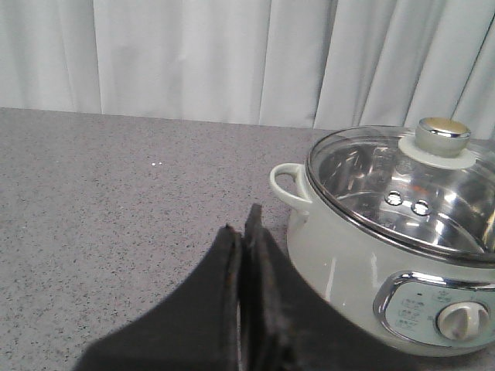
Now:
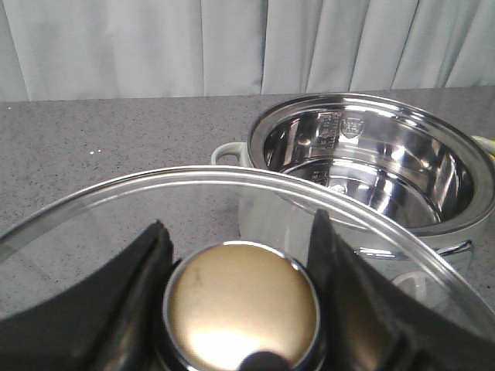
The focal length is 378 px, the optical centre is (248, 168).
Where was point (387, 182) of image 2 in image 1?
[438, 221]
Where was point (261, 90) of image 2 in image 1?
[313, 125]
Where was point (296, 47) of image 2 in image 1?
[352, 87]
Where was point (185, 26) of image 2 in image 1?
[250, 59]
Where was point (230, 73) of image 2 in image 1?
[285, 105]
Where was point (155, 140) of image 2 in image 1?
[210, 159]
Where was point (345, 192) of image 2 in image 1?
[394, 227]
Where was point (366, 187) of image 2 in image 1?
[417, 224]
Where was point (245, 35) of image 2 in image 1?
[305, 71]
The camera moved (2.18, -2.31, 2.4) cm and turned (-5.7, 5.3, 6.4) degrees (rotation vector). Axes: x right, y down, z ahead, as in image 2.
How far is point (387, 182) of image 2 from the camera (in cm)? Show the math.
Match in image 1: (438, 221)
Lens distortion: small
Corrected for the turn = (438, 221) rotated by (5.7, -5.3, -6.4) degrees = (397, 163)
Parallax in y = 163 − 182 = -19 px
Pixels from centre = 163 − 168 = -5 px
Depth = (focal length × move down − pixels from centre × move ahead) / parallax = (378 × (-2.31) − (-5) × 2.4) / (-19) = (-873.18 − (-12)) / (-19) = -861.18 / (-19) = 45.3 cm
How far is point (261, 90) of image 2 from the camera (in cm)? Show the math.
Match in image 1: (313, 125)
Lens distortion: small
Corrected for the turn = (313, 125) rotated by (5.7, -5.3, -6.4) degrees = (271, 82)
Parallax in x = 271 − 261 = 10 px
Pixels from centre = 271 − 248 = 23 px
Depth = (focal length × move right − pixels from centre × move ahead) / parallax = (378 × 2.18 − 23 × 2.4) / 10 = (824.04 − 55.2) / 10 = 768.84 / 10 = 76.9 cm
